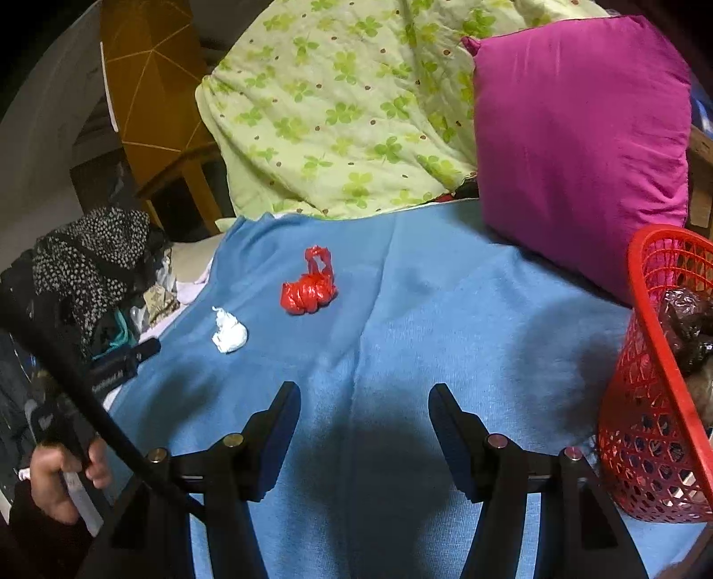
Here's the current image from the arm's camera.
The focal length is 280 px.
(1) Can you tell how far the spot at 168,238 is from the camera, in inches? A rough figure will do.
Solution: about 37 inches
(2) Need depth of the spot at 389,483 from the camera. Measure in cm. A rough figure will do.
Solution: about 18 centimeters
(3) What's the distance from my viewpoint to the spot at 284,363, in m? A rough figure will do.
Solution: about 0.33 meters
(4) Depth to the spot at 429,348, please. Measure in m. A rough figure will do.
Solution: about 0.27 meters
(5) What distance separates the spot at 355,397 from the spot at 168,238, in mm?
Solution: about 1147 millimeters
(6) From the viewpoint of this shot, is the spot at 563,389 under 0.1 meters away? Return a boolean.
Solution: false
